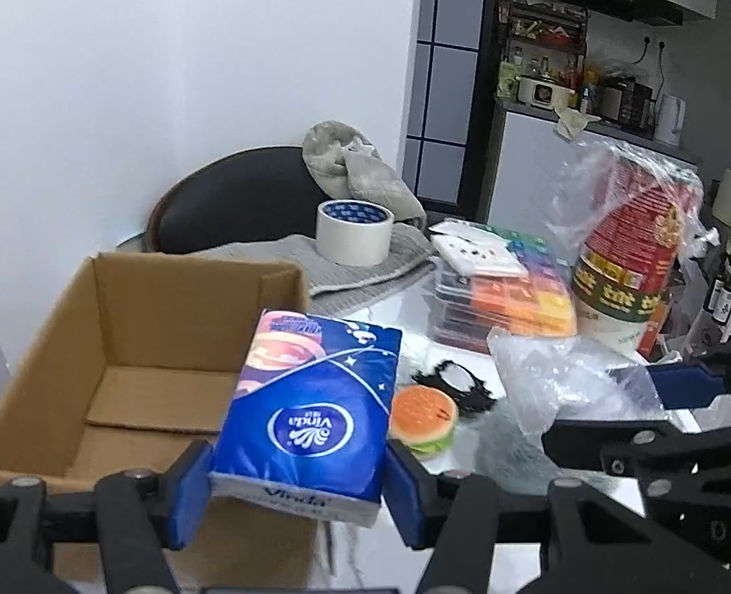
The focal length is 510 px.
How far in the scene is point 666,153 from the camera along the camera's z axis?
1973mm

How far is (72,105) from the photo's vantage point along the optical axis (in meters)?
0.655

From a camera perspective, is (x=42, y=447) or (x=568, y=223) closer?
(x=42, y=447)

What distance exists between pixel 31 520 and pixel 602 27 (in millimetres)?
2812

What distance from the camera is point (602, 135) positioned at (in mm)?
1994

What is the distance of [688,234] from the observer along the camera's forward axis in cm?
40.0

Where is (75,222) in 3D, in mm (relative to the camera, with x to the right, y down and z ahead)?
(-467, -129, 731)

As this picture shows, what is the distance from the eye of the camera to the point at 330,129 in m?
0.950

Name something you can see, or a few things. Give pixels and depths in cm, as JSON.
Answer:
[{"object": "cluttered counter", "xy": [580, 111], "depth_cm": 218.9}, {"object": "white wall", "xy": [182, 42], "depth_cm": 92.5}, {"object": "black chair", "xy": [236, 200], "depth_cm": 95.0}]

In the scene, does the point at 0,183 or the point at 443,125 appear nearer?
the point at 0,183

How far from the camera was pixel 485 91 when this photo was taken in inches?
95.37

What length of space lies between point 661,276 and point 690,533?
39.7 centimetres

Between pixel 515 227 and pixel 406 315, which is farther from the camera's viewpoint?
pixel 515 227

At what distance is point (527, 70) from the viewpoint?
2198 mm

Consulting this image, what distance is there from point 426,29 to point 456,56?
0.691ft

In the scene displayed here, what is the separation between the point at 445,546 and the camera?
2.88 inches

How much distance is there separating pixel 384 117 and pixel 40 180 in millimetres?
647

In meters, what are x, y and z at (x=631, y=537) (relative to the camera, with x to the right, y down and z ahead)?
(0.047, 0.040, 0.072)
